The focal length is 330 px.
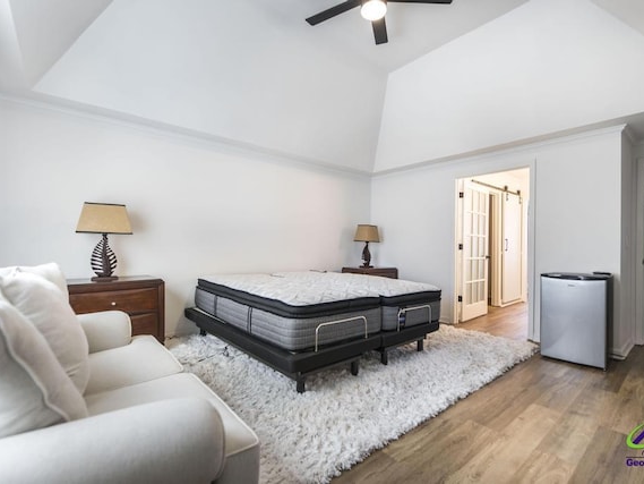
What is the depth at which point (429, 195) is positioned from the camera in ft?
15.1

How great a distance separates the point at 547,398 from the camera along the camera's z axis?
7.40 ft

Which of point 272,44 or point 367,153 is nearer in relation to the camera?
point 272,44

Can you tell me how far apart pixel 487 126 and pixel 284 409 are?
11.4 feet

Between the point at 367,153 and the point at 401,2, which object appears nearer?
the point at 401,2

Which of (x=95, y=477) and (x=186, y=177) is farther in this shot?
(x=186, y=177)

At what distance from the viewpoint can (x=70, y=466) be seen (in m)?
0.70

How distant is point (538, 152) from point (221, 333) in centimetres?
379

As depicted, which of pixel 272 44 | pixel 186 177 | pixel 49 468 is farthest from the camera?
pixel 186 177

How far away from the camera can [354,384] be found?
93.5 inches

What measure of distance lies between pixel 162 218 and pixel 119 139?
2.77ft

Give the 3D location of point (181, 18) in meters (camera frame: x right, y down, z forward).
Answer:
(-1.11, -1.77, 2.66)

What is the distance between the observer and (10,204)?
2.88 meters

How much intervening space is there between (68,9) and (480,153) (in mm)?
4046

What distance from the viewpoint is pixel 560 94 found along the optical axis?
2.98 metres

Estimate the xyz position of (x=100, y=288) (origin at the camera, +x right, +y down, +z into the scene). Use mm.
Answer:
(-1819, 383, 2771)

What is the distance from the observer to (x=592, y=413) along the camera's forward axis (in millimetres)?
2050

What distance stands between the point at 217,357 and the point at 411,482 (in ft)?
6.40

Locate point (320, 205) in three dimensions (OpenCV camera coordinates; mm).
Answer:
(-8, -532, 4851)

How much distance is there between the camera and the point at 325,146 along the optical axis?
442cm

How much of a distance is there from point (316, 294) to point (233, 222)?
2.00 meters

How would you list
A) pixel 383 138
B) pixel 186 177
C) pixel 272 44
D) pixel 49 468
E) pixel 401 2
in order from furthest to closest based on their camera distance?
pixel 383 138, pixel 186 177, pixel 272 44, pixel 401 2, pixel 49 468

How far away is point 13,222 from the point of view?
288 cm
